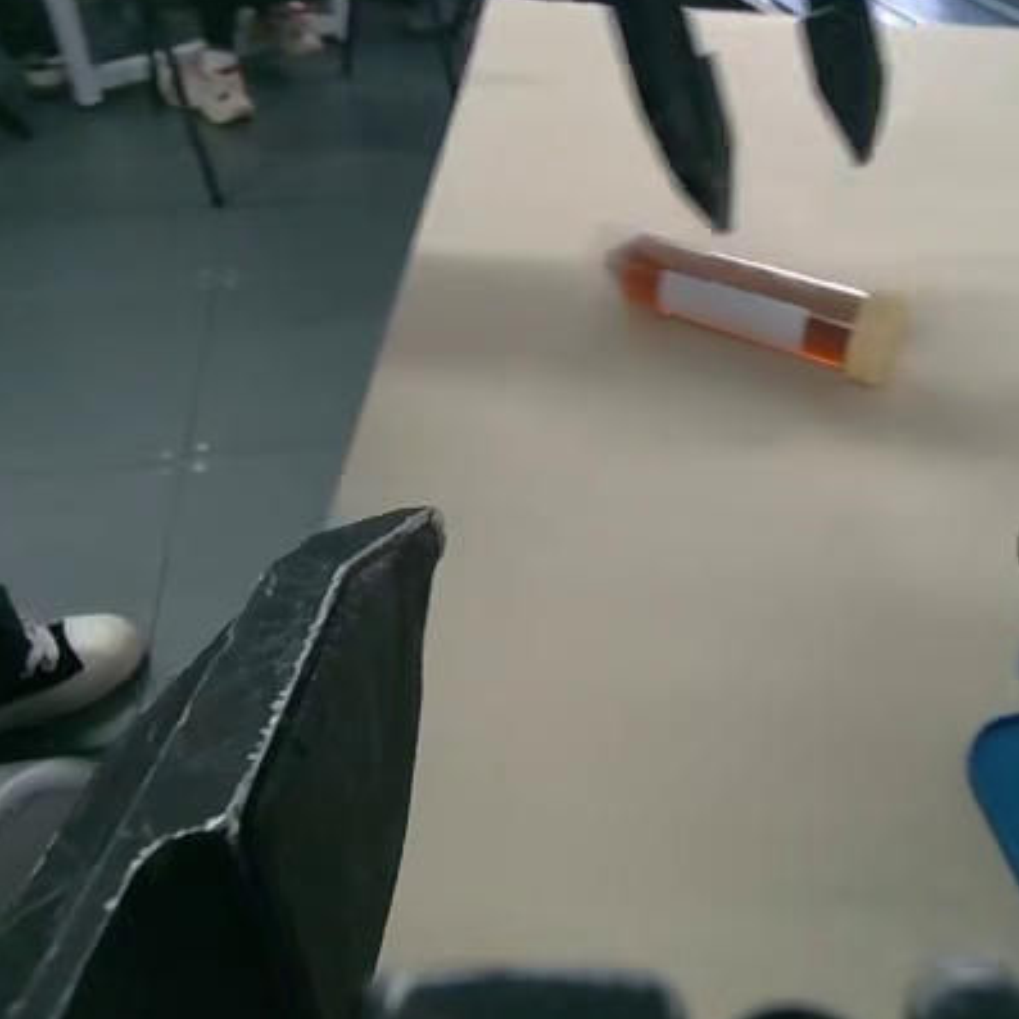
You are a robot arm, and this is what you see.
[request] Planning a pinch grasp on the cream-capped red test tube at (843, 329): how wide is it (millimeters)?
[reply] 27 millimeters
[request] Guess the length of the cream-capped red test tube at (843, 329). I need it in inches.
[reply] 4.1 inches
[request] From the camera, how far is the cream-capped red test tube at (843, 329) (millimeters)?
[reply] 330 millimeters
